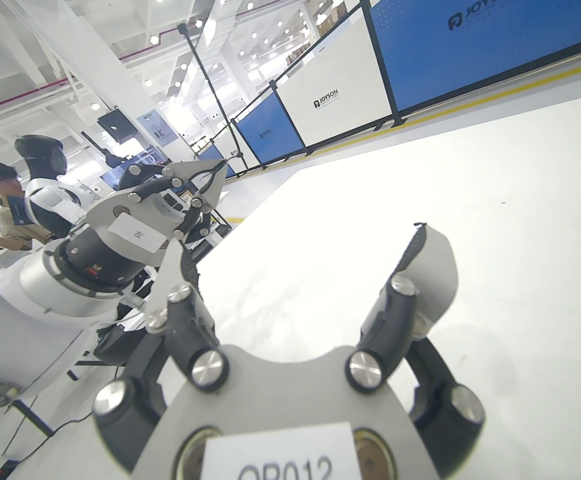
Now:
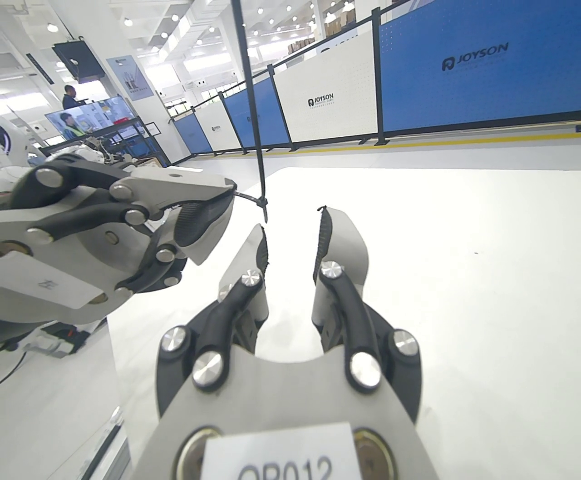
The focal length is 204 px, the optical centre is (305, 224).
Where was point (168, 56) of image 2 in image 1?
[184, 101]
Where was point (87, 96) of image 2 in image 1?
[128, 152]
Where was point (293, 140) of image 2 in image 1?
[307, 144]
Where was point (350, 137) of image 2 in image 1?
[363, 126]
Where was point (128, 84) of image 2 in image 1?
[156, 134]
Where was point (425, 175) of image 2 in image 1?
[444, 138]
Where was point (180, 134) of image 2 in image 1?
hidden
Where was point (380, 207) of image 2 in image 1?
[400, 182]
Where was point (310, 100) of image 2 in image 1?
[316, 101]
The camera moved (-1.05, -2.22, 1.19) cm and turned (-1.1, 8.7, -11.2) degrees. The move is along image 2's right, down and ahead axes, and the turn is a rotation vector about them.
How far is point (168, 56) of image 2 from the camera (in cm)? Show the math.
In image 1: (184, 101)
Lens distortion: small
Corrected for the turn = (184, 101) rotated by (1.1, -8.7, 11.2) degrees = (167, 56)
Shift in x = 167 − 168 = -1 px, too small to triangulate
Depth by eye ≈ 420.5 cm
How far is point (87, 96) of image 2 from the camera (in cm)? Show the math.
In image 1: (128, 152)
Lens distortion: small
Corrected for the turn = (128, 152) rotated by (1.1, -8.7, 11.2) degrees = (85, 94)
Shift in x = 85 − 87 = -2 px, too small to triangulate
Depth by eye ≈ 300.9 cm
